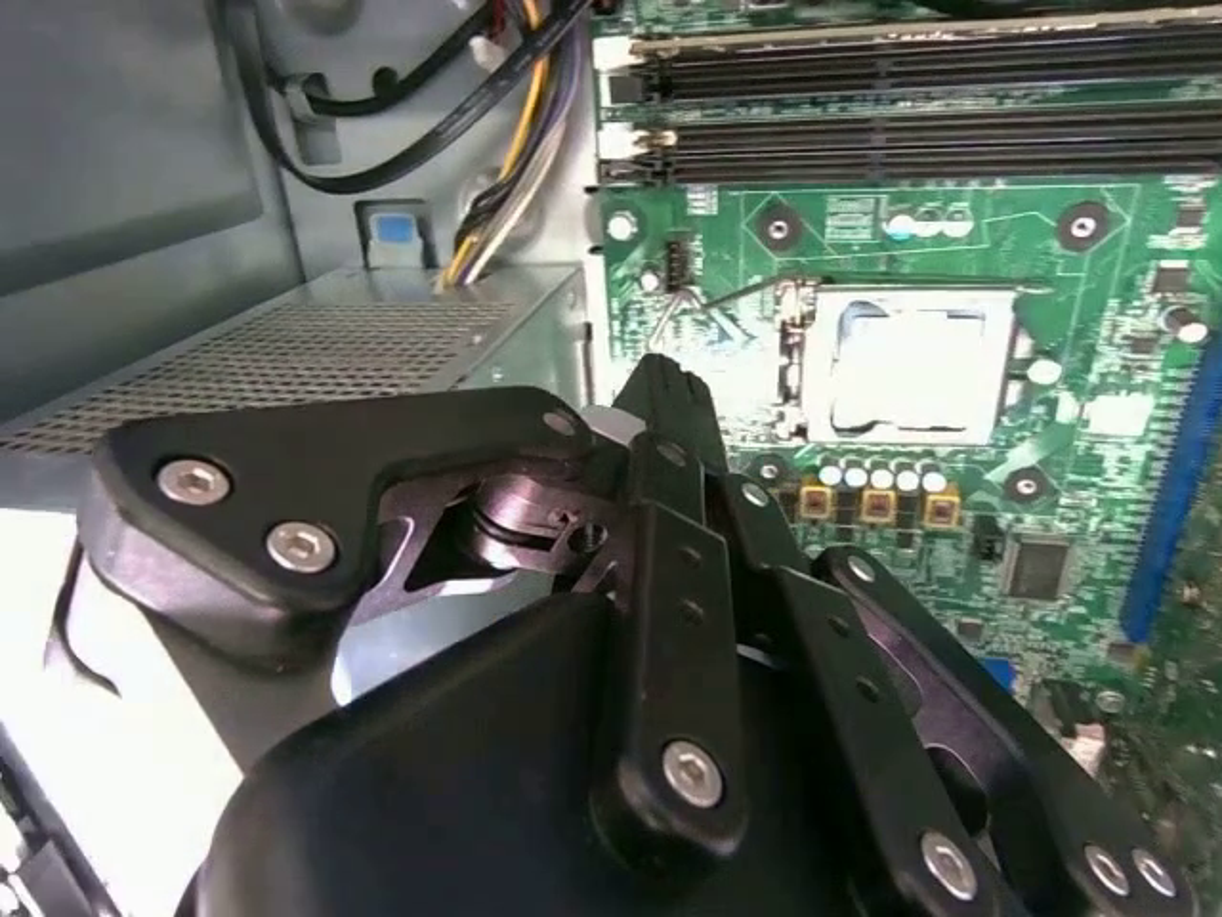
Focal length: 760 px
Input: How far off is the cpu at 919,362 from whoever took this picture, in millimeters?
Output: 208 millimeters
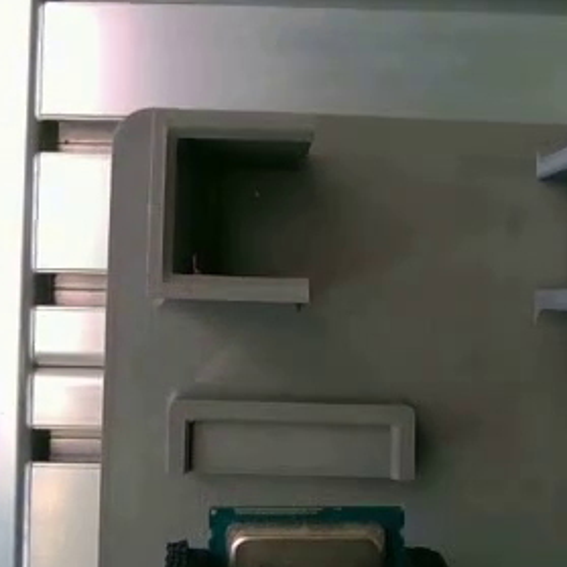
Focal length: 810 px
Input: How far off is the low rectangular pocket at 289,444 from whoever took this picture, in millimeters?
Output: 190 millimeters
